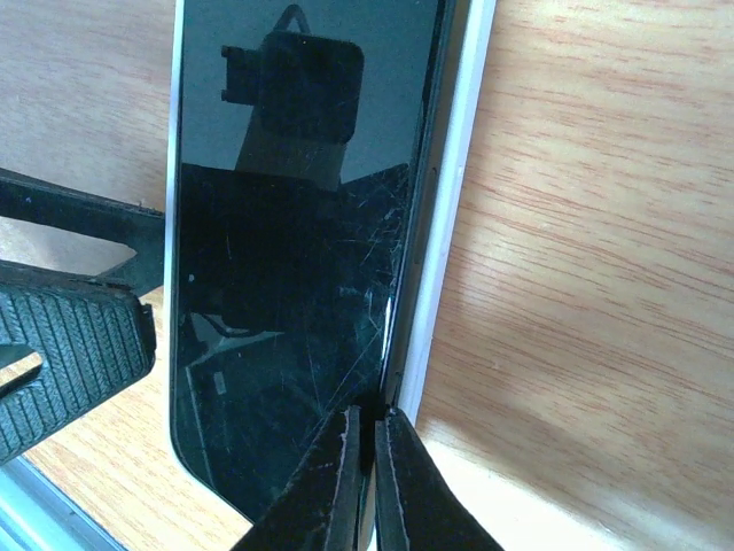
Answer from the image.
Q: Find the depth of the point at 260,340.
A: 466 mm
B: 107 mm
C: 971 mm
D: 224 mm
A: B: 107 mm
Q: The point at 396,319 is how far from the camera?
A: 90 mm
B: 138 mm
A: A: 90 mm
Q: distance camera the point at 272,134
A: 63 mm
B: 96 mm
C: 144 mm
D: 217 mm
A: B: 96 mm
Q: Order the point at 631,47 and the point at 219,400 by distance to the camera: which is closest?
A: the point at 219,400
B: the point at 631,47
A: B: the point at 631,47
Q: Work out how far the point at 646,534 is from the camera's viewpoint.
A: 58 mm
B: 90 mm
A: B: 90 mm
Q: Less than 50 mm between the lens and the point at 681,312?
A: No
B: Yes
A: A: No
